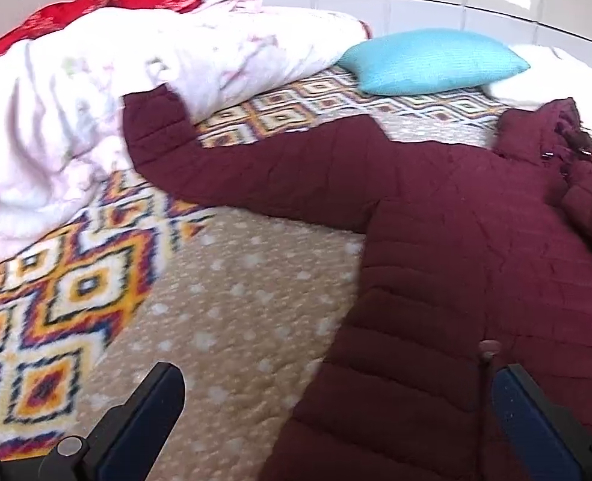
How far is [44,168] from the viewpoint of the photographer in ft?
1.394

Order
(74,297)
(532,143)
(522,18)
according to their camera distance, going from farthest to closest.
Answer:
(522,18)
(532,143)
(74,297)

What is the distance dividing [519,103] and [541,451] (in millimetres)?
931

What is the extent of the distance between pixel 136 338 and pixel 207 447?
0.113 m

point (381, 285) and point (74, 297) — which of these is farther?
point (74, 297)

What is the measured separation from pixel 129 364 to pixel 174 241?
154mm

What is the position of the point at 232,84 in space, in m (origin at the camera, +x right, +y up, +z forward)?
(-0.129, 0.303, 0.671)

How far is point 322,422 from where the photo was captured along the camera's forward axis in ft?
0.619

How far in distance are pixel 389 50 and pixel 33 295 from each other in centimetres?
82.1

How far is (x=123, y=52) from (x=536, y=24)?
203.3cm

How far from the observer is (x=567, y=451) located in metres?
0.054

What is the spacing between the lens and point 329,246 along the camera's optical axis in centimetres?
35.1

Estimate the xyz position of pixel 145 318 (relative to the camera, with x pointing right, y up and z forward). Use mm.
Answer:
(-128, -63, 290)

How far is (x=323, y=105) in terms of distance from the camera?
74.2 centimetres

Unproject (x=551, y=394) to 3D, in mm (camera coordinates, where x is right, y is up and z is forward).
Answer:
(170, -103, 190)

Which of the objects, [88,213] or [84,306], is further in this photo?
[88,213]

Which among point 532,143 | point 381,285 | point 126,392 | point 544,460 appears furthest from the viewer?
point 532,143

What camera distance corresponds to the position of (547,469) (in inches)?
2.31

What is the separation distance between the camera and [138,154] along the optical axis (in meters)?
0.468

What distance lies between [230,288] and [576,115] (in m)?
0.718

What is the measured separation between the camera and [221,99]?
0.675m

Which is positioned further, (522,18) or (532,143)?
(522,18)

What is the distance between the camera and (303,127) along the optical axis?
0.633 meters
